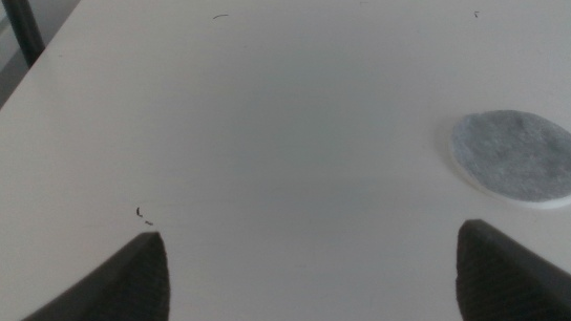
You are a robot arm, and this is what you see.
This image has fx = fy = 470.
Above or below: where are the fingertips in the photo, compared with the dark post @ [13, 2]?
Below.
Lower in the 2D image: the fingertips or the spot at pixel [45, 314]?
The spot at pixel [45, 314].
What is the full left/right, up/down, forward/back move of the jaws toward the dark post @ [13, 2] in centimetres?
23.1 centimeters to the left, 3.1 centimeters up and 29.5 centimeters forward.
